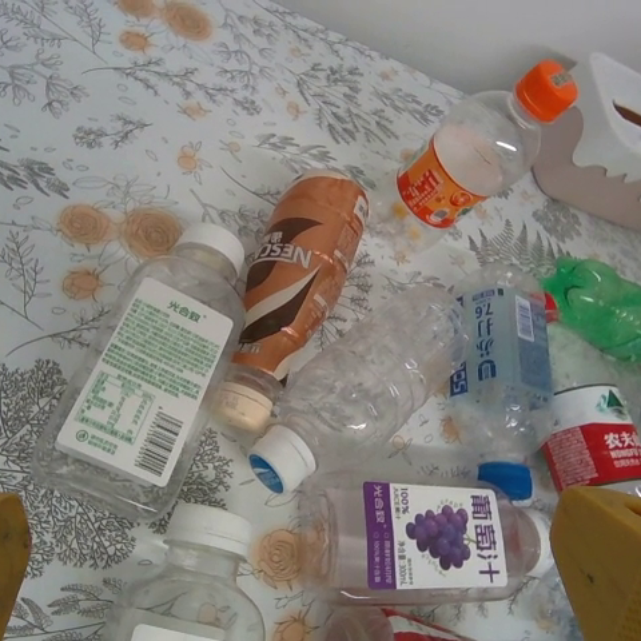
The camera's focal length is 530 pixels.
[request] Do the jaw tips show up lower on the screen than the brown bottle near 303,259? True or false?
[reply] true
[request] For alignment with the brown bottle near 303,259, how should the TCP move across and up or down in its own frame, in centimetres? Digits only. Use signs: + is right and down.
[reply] (1.0, 2.5)
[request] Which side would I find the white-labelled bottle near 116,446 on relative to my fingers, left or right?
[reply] left
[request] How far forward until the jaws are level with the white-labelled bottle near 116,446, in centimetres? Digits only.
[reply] 11.5
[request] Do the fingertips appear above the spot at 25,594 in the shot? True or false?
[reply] true
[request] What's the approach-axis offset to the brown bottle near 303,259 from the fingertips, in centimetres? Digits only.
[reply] 21.6
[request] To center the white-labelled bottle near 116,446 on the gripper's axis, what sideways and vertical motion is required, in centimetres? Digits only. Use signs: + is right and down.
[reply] (-7.5, 7.8)
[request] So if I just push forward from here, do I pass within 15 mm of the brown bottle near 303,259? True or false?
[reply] false
